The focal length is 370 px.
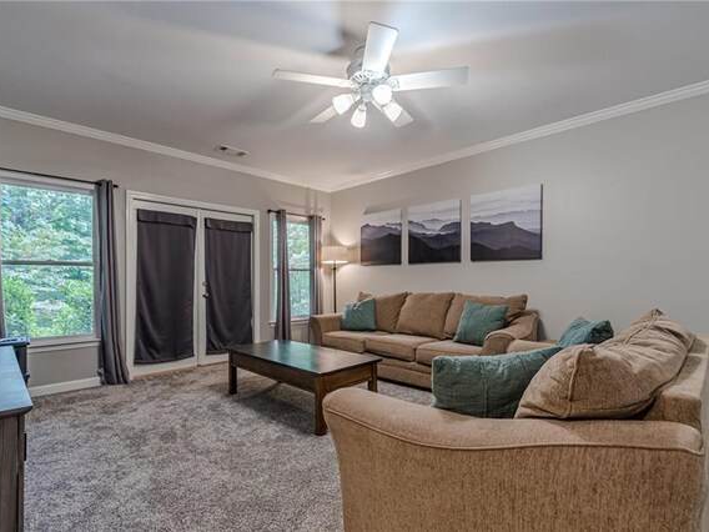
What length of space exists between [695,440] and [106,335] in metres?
4.43

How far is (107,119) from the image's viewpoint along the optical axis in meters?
3.51

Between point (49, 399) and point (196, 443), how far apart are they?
1977 mm

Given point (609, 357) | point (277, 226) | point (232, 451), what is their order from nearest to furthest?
1. point (609, 357)
2. point (232, 451)
3. point (277, 226)

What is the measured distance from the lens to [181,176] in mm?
4454

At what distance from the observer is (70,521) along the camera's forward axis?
65.7 inches

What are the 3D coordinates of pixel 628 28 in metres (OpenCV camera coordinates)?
(1.68, -1.46, 2.27)

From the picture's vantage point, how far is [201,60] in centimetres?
258

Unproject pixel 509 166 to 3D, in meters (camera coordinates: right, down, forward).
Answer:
(1.70, -1.08, 4.03)

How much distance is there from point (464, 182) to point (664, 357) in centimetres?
350

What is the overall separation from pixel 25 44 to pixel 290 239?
3.59m

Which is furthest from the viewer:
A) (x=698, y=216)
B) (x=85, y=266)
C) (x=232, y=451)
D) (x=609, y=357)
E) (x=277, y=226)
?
(x=277, y=226)

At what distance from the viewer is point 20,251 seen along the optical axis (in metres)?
3.42

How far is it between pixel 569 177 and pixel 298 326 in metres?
3.98

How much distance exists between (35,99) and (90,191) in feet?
3.18

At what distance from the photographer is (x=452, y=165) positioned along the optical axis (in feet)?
14.8

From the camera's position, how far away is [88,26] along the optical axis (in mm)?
2229

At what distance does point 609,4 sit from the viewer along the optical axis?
81.7 inches

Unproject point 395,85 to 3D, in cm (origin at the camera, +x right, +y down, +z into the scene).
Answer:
(27, -121, 246)

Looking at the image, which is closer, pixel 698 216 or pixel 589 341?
pixel 589 341

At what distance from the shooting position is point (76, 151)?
3714mm

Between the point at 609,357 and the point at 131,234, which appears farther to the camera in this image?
the point at 131,234

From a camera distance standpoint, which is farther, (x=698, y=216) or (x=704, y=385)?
(x=698, y=216)
